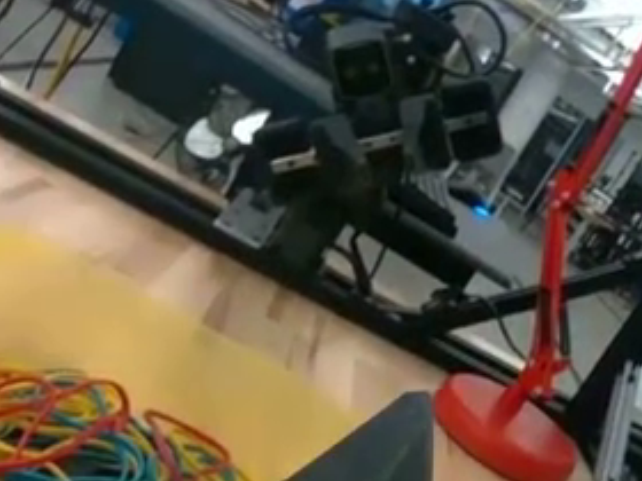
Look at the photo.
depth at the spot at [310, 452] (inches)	15.1
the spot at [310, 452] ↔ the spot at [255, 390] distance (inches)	1.9
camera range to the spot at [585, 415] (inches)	25.9
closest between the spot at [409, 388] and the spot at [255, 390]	spot at [255, 390]
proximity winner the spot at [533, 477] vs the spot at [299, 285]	spot at [533, 477]
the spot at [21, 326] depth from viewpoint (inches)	14.4
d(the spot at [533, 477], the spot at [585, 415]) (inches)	9.0
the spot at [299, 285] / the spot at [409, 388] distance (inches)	4.5
